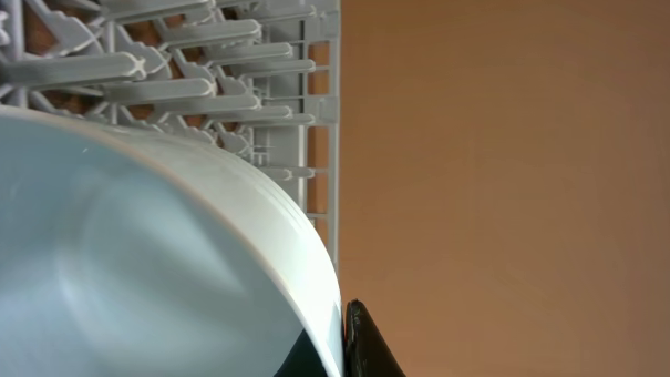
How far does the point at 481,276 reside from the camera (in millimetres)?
558

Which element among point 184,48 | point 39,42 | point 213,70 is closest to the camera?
point 39,42

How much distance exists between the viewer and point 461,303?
0.571 metres

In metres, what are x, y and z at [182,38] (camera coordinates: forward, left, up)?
(0.276, 0.118, 0.116)

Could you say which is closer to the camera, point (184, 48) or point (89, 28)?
point (89, 28)

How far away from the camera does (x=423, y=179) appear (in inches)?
22.32

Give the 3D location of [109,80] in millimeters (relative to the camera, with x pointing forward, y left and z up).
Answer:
(167, 106, 51)

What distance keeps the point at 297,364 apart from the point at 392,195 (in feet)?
1.744

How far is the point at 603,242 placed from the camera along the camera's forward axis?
1.666 feet

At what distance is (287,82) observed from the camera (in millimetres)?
420

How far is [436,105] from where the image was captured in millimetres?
549

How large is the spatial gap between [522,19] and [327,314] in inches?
22.63

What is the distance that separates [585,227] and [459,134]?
0.224 meters

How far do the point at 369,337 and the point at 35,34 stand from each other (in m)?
0.237

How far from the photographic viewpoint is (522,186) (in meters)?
0.529

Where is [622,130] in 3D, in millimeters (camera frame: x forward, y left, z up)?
(487, -398, 80)

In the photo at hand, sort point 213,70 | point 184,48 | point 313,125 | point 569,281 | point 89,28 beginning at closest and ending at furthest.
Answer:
point 89,28 < point 184,48 < point 213,70 < point 313,125 < point 569,281

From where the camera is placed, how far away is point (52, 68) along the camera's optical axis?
0.175m

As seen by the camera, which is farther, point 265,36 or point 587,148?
point 587,148

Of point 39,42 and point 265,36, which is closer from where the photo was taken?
point 39,42

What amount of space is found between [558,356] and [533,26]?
49.1 centimetres

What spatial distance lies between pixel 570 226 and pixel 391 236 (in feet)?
0.863

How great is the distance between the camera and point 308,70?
0.354 m
